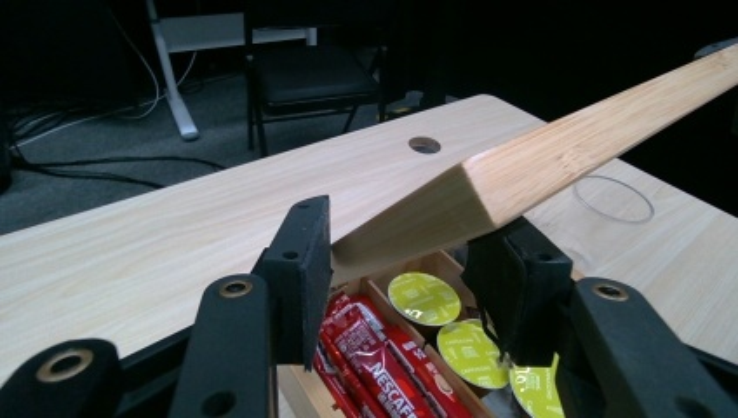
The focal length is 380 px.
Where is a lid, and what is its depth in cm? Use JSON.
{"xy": [564, 157], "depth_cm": 7.3}
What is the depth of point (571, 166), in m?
0.073
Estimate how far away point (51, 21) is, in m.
1.387
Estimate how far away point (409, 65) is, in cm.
196.3
